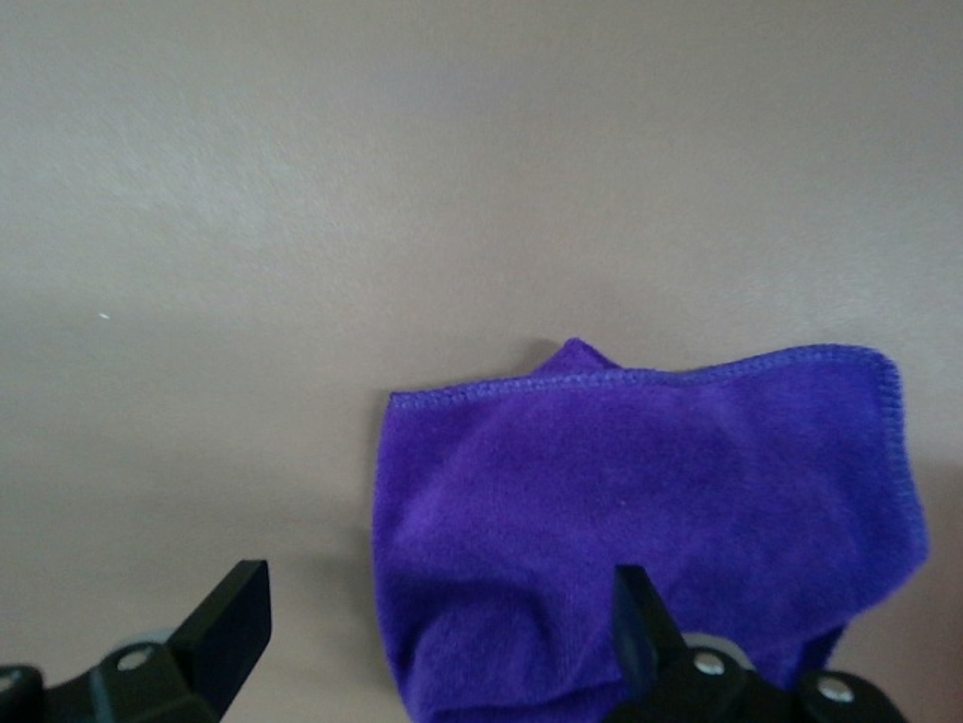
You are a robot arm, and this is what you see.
the cloth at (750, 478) lateral position vs fingertips (centimeters) = 10 right
hand-cam up/down offset from the gripper axis to the cloth (centimeters) = 2 up
the cloth axial distance ahead of gripper (centimeters) = 3
